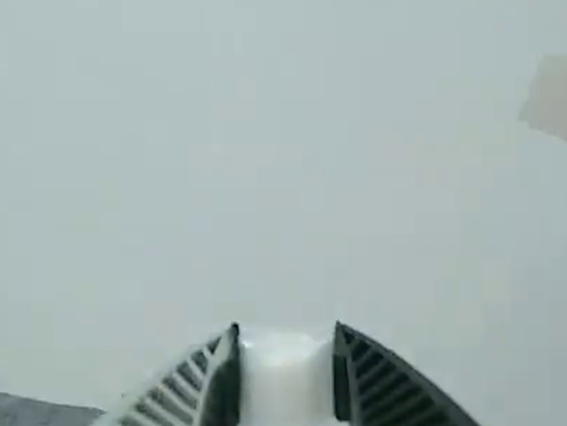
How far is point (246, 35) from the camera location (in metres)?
0.449

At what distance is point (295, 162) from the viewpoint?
48.1cm

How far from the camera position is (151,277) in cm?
52.6

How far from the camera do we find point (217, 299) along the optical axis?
0.529 meters

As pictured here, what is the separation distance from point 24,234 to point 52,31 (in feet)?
0.532

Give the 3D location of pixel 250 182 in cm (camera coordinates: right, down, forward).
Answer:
(-2.5, -2.3, 49.0)

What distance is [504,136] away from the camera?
45.5 centimetres

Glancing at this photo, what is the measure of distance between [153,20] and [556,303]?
37.8cm

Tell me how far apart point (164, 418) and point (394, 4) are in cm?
38.6

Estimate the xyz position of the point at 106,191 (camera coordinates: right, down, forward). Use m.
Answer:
(-0.136, -0.016, 0.501)

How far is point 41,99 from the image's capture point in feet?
1.565

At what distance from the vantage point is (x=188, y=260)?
1.698ft

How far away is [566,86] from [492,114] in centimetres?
5.1

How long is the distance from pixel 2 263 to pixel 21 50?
17.5 centimetres

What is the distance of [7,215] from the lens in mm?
515

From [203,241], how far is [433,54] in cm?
22.5

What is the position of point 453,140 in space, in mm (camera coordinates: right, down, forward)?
(125, -53, 462)

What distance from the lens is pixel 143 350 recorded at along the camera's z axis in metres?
0.552
